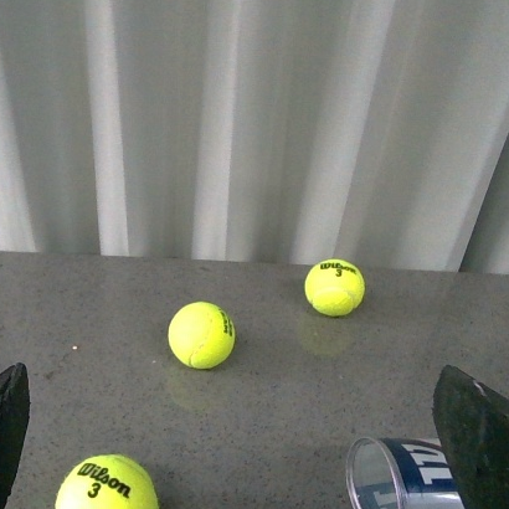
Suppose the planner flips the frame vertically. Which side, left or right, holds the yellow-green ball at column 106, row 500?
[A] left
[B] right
[A]
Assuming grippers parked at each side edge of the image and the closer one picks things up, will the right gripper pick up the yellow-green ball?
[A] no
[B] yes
[A]
